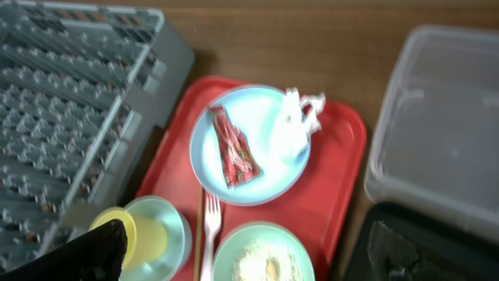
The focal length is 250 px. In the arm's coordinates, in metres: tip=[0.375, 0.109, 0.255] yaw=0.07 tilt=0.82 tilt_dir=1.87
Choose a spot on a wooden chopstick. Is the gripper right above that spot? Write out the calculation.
Wooden chopstick: pixel (201, 191)
Going straight down, the gripper lands at: (291, 235)
Gap right in the image ≈ -0.135 m
Gap up in the image ≈ 0.061 m
Image right, in the arm's axes = (cos(yaw), sin(yaw)) = (cos(0.07), sin(0.07)) = (0.998, 0.070)
Image up, in the arm's axes = (-sin(yaw), cos(yaw)) = (-0.070, 0.998)
Move = gap right × image right + gap up × image up = -0.135 × (0.998, 0.070) + 0.061 × (-0.070, 0.998) = (-0.139, 0.051) m
Target = tip + move = (0.375, 0.109) + (-0.139, 0.051) = (0.236, 0.160) m
Length of the move = √((-0.139)² + 0.051²) = 0.148 m
Lined up (within 0.02 m)? 0.148 ≥ 0.02, so no
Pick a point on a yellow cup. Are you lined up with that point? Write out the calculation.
Yellow cup: pixel (146, 231)
Going straight down, the gripper lands at: (291, 235)
Gap right in the image ≈ -0.182 m
Gap up in the image ≈ 0.002 m
Image right, in the arm's axes = (cos(yaw), sin(yaw)) = (cos(0.07), sin(0.07)) = (0.998, 0.070)
Image up, in the arm's axes = (-sin(yaw), cos(yaw)) = (-0.070, 0.998)
Move = gap right × image right + gap up × image up = -0.182 × (0.998, 0.070) + 0.002 × (-0.070, 0.998) = (-0.182, -0.011) m
Target = tip + move = (0.375, 0.109) + (-0.182, -0.011) = (0.193, 0.098) m
Length of the move = √((-0.182)² + (-0.011)²) = 0.182 m
Lined up (within 0.02 m)? 0.182 ≥ 0.02, so no
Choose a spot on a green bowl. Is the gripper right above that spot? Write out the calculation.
Green bowl: pixel (262, 230)
Going straight down, the gripper lands at: (291, 235)
Gap right in the image ≈ -0.036 m
Gap up in the image ≈ 0.005 m
Image right, in the arm's axes = (cos(yaw), sin(yaw)) = (cos(0.07), sin(0.07)) = (0.998, 0.070)
Image up, in the arm's axes = (-sin(yaw), cos(yaw)) = (-0.070, 0.998)
Move = gap right × image right + gap up × image up = -0.036 × (0.998, 0.070) + 0.005 × (-0.070, 0.998) = (-0.036, 0.002) m
Target = tip + move = (0.375, 0.109) + (-0.036, 0.002) = (0.339, 0.111) m
Length of the move = √((-0.036)² + 0.002²) = 0.036 m
Lined up (within 0.02 m)? 0.036 ≥ 0.02, so no
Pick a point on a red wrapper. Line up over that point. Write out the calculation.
Red wrapper: pixel (239, 167)
Going straight down, the gripper lands at: (291, 235)
Gap right in the image ≈ -0.074 m
Gap up in the image ≈ 0.093 m
Image right, in the arm's axes = (cos(yaw), sin(yaw)) = (cos(0.07), sin(0.07)) = (0.998, 0.070)
Image up, in the arm's axes = (-sin(yaw), cos(yaw)) = (-0.070, 0.998)
Move = gap right × image right + gap up × image up = -0.074 × (0.998, 0.070) + 0.093 × (-0.070, 0.998) = (-0.080, 0.088) m
Target = tip + move = (0.375, 0.109) + (-0.080, 0.088) = (0.295, 0.197) m
Length of the move = √((-0.080)² + 0.088²) = 0.119 m
Lined up before the move (within 0.02 m)? 0.119 ≥ 0.02, so no
